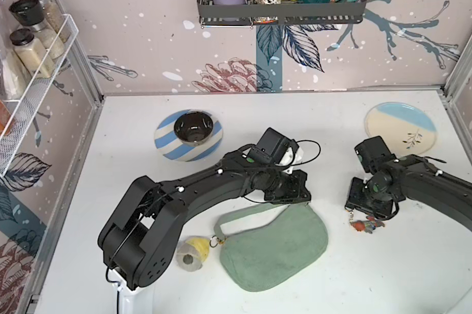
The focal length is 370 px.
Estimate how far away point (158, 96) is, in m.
1.246
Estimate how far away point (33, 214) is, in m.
0.934
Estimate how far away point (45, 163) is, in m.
0.993
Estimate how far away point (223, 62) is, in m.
1.197
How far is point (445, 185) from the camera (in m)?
0.586
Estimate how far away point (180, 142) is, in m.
1.075
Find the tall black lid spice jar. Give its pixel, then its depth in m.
(30, 13), 0.794 m
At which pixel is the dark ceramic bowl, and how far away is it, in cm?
(185, 124), 107.4 cm
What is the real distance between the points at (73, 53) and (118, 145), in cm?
31.4
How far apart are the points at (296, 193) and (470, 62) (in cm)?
76.7
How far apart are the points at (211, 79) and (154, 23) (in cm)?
25.6
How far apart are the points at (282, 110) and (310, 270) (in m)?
0.515
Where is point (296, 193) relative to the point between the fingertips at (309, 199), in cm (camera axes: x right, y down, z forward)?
-4.1, -3.2, -10.0
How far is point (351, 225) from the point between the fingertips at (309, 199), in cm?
13.7
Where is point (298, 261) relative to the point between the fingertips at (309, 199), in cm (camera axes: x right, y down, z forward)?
-2.8, 14.1, -1.9
